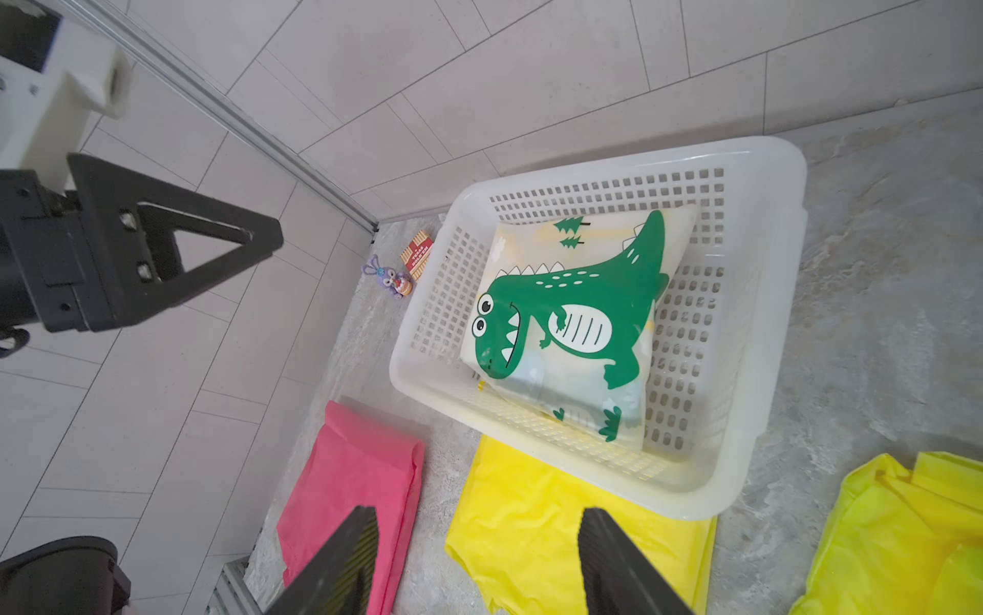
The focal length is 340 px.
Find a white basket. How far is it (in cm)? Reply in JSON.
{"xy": [725, 304], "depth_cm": 32.5}
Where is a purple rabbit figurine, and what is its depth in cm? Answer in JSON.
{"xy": [394, 280], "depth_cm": 64.2}
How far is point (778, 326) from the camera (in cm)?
21.3
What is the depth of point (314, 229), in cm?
77.4
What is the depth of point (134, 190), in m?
0.18
